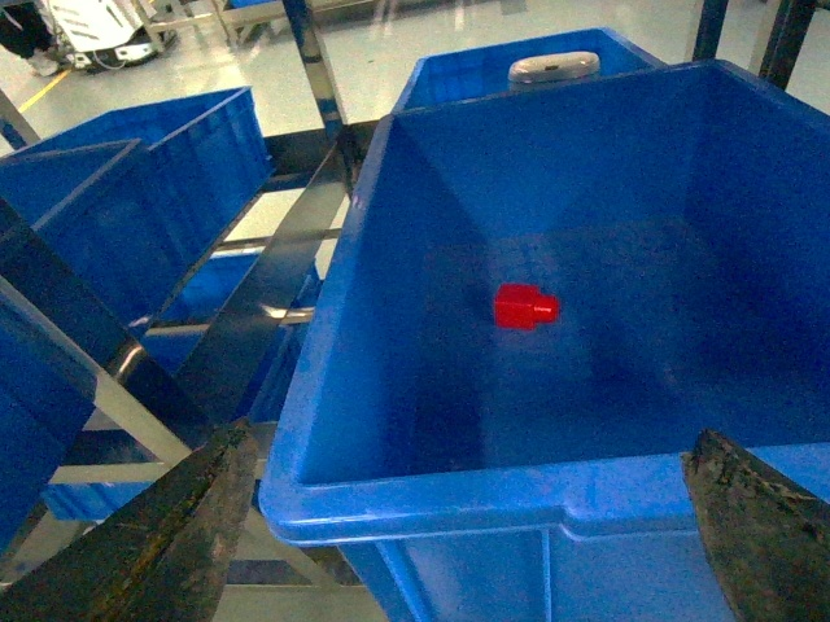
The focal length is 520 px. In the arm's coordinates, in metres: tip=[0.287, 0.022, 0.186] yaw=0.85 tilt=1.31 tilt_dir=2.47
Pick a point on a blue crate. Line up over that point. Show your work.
Blue crate: pixel (428, 498)
Going straight down, the gripper lands: below the image
Offset right in the image ≈ -0.024 m
Offset up in the image ≈ 0.029 m
Image right, in the arm's axes = (cos(yaw), sin(yaw)) = (cos(0.85), sin(0.85)) = (0.660, 0.751)
Image up, in the arm's axes = (-sin(yaw), cos(yaw)) = (-0.751, 0.660)
Move = offset right · image right + offset up · image up = -0.024 · (0.660, 0.751) + 0.029 · (-0.751, 0.660) = (-0.038, 0.001) m
New position = tip + move = (0.287, 0.022) + (-0.038, 0.001) = (0.249, 0.023) m
Distance to move = √((-0.038)² + 0.001²) = 0.038 m
Lined up before the move (within 0.02 m)? 0.038 ≥ 0.02, so no
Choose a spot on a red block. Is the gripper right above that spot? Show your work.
Red block: pixel (524, 307)
Going straight down, the gripper lands: below the image
Offset right in the image ≈ 0.032 m
Offset up in the image ≈ 0.305 m
Image right, in the arm's axes = (cos(yaw), sin(yaw)) = (cos(0.85), sin(0.85)) = (0.660, 0.751)
Image up, in the arm's axes = (-sin(yaw), cos(yaw)) = (-0.751, 0.660)
Move = offset right · image right + offset up · image up = 0.032 · (0.660, 0.751) + 0.305 · (-0.751, 0.660) = (-0.208, 0.225) m
New position = tip + move = (0.287, 0.022) + (-0.208, 0.225) = (0.079, 0.247) m
Distance to move = √((-0.208)² + 0.225²) = 0.306 m
Lined up (within 0.02 m)? 0.306 ≥ 0.02, so no
